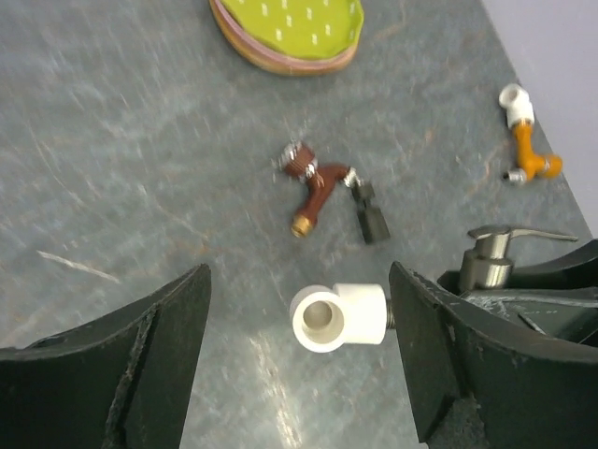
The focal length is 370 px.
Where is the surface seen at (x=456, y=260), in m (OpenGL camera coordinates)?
(0.201, -0.046, -0.484)

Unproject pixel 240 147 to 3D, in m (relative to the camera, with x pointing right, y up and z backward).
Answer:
(-0.071, 0.087, -0.408)

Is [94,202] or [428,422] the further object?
[94,202]

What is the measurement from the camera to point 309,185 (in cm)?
41.3

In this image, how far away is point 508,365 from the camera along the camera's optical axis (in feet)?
0.219

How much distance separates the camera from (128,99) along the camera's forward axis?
0.374 metres

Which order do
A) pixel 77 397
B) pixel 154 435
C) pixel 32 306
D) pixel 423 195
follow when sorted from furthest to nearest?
pixel 423 195
pixel 32 306
pixel 154 435
pixel 77 397

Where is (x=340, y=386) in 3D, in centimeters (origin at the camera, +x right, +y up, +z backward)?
(3.8, -16.7, -37.9)

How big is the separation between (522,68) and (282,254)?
0.598 metres

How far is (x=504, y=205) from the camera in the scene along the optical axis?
0.549 meters

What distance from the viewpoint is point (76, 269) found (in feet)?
1.039

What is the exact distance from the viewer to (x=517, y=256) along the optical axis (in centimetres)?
53.0

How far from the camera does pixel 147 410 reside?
0.291 feet

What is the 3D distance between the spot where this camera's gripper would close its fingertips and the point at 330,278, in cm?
26.3

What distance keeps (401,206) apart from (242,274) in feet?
0.741

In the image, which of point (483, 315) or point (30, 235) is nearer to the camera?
point (483, 315)

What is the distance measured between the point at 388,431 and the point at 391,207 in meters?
0.256

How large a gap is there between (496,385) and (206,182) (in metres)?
0.350

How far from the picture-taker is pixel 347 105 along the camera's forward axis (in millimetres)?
483

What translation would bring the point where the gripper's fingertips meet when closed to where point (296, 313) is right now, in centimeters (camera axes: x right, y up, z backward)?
(-0.3, -3.0, -5.5)

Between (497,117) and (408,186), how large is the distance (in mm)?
248

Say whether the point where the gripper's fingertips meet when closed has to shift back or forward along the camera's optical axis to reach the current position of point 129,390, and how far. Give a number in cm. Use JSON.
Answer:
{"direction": "back", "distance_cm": 7.0}

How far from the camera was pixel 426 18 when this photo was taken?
23.58 inches

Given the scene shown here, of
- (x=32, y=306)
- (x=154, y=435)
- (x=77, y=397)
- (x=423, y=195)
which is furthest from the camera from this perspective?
(x=423, y=195)

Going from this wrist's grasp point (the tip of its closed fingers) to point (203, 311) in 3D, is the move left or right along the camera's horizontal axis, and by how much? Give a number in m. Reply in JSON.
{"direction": "left", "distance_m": 0.038}

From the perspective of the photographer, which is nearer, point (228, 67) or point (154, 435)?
point (154, 435)

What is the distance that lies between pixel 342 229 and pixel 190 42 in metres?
0.278
